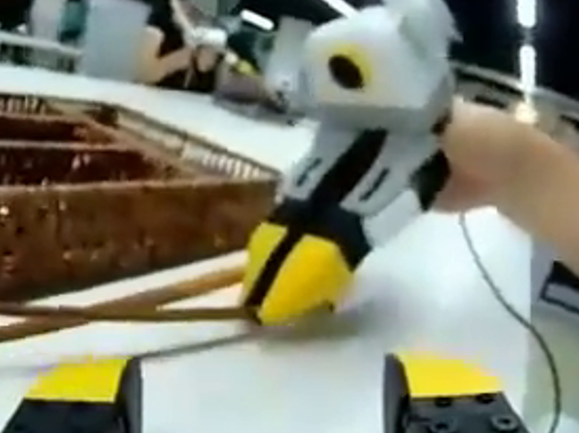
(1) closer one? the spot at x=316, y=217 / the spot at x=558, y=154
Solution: Between the spot at x=558, y=154 and the spot at x=316, y=217, the nearer to the camera turns out to be the spot at x=316, y=217.
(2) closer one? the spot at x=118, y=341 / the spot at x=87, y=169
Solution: Between the spot at x=87, y=169 and the spot at x=118, y=341, the nearer to the camera turns out to be the spot at x=118, y=341.
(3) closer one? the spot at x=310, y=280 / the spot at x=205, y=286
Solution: Between the spot at x=205, y=286 and the spot at x=310, y=280, the nearer to the camera turns out to be the spot at x=310, y=280.
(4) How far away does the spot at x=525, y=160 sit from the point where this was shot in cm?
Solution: The camera sees the spot at x=525, y=160 at a depth of 26.1 cm.
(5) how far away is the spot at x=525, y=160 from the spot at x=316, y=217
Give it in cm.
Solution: The actual distance between the spot at x=316, y=217 and the spot at x=525, y=160 is close to 14.9 cm.
